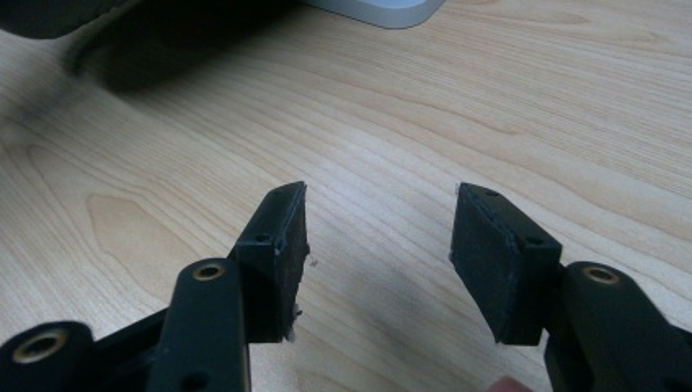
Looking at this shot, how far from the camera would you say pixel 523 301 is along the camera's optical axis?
2.81 inches

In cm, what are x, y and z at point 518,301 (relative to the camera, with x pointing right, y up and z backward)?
(3.5, -2.1, -7.1)

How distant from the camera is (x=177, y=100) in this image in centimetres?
19.1

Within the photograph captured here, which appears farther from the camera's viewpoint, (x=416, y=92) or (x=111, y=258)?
(x=416, y=92)

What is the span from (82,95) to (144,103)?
0.140 ft

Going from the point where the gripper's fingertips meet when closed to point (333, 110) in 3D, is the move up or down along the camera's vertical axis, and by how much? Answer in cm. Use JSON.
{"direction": "up", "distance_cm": 4.9}

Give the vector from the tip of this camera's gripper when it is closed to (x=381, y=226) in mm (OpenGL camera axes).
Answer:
(5, -5, -27)

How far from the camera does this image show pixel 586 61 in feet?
0.58

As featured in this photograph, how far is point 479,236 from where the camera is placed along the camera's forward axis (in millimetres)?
85

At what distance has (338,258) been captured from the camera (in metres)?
0.13

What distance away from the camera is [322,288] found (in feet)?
0.42

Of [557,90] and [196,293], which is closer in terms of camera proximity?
[196,293]

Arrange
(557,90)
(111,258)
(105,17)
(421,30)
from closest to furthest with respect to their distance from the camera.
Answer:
(111,258) < (557,90) < (421,30) < (105,17)

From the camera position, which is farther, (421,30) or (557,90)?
(421,30)

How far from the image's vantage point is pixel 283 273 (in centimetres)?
7.4

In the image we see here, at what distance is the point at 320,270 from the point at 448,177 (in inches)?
2.56

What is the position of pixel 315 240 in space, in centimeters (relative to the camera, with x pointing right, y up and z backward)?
(-1.2, -1.8, -13.9)

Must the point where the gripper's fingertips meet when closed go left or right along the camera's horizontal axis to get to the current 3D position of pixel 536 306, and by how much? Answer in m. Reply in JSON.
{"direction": "right", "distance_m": 0.030}

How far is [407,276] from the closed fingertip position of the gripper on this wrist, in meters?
0.03

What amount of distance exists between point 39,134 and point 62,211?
0.196ft

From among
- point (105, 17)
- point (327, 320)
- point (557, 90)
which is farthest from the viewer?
point (105, 17)

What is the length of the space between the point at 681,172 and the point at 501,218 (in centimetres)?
11.7

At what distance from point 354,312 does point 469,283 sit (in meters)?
0.05

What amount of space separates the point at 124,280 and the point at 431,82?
6.44 inches

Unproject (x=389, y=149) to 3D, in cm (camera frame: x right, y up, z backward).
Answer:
(2.0, 2.1, -15.9)

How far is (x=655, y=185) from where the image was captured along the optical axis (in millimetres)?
138

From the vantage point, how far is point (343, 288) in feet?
0.42
